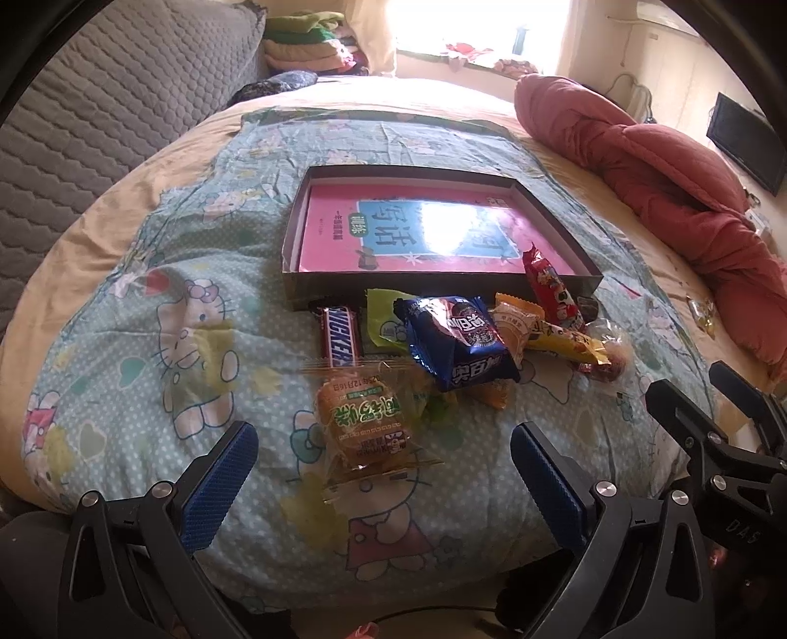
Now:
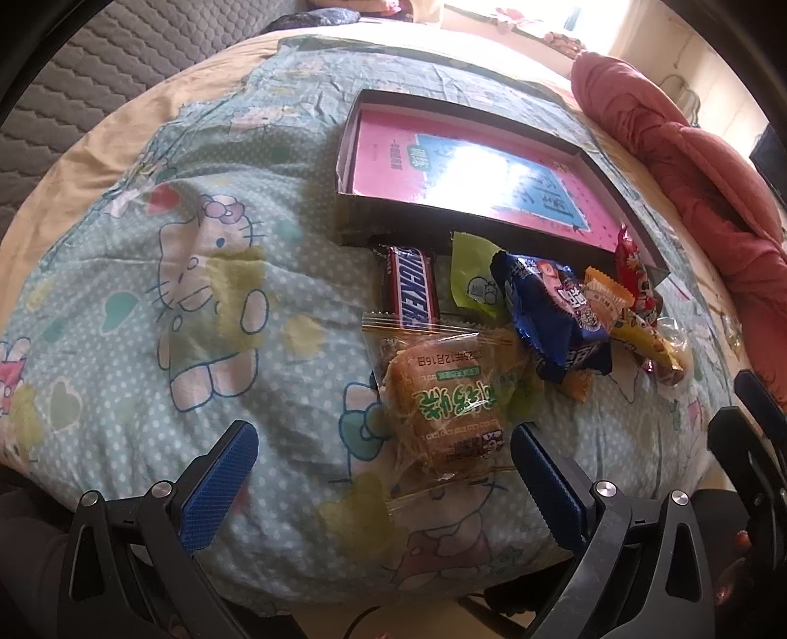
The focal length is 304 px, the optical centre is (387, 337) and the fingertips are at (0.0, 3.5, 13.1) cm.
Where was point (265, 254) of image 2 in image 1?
[234, 324]
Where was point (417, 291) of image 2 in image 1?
[344, 339]
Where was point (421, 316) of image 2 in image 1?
[346, 357]
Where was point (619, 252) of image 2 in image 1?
[528, 272]
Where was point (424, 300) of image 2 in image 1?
[349, 345]
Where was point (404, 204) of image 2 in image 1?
[333, 273]
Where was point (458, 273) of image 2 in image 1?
[372, 321]
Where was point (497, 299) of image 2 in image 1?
[407, 336]
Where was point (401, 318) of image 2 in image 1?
[331, 360]
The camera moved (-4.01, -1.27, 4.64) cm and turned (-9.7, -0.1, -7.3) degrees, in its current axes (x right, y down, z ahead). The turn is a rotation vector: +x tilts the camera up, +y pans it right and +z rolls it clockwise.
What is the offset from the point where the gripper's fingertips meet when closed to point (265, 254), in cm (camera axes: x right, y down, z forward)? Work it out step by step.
In image 1: (234, 324)
Lens distortion: too large to triangulate
Depth by eye ≈ 14.8 cm
Right of the camera ≈ -6.5 cm
Down from the camera ≈ -4.4 cm
From the fingertips = (right, down, depth) - fingertips = (-6.5, -4.4, 14.8) - (0.0, 3.5, 13.1) = (-6.5, -7.9, 1.7) cm
Between the fingers? no
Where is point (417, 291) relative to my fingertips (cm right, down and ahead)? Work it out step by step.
In image 1: (344, 339)
Lens distortion: small
With the camera's turn undone = (344, 339) rotated by (9.7, 0.1, 7.3) degrees = (347, 282)
Disparity in x = 347 - 417 = -70 px
Pixels from centre = 347 - 387 = -40 px
Depth = (focal length * move right - pixels from centre * move ahead) / disparity = (304 * (-4.01) - (-40) * 4.64) / (-70) = (-1219.04 - (-185.6)) / (-70) = -1033.44 / (-70) = 14.8 cm
Right of the camera = (x - centre x) * depth / focal length = (417 - 387) * 14.8 / 304 = 1.5 cm
Down from the camera = (y - centre y) * depth / focal length = (291 - 337) * 14.8 / 304 = -2.2 cm
From the fingertips = (right, down, depth) - fingertips = (1.5, -2.2, 14.8) - (0.0, 3.5, 13.1) = (1.5, -5.7, 1.7) cm
Between the fingers? no
